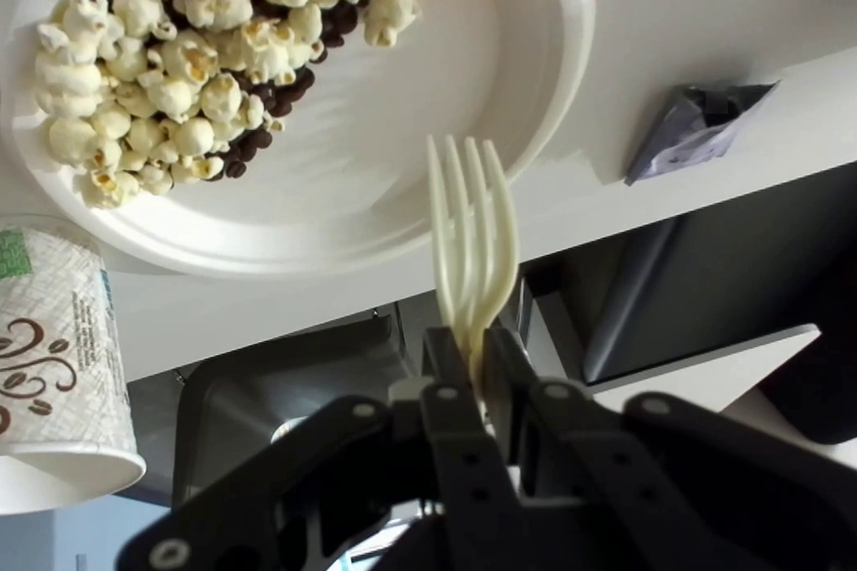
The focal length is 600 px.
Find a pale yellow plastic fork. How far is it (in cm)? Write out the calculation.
Location: (473, 242)
Opposite edges: (434, 264), (517, 258)
Span in pixels = √((517 - 434)² + (264 - 258)²) = 83 px
Physical span ≈ 2.4 cm
Distance = focal length × physical span / span in pixels = 600 × 2.4 / 83 = 17.3 cm
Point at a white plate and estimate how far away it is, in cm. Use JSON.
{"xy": [367, 146], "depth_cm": 28.0}
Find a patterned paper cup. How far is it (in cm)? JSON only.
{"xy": [27, 349], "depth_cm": 23.1}
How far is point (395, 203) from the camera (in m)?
0.32
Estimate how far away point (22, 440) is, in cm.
21.0
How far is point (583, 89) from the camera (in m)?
0.28
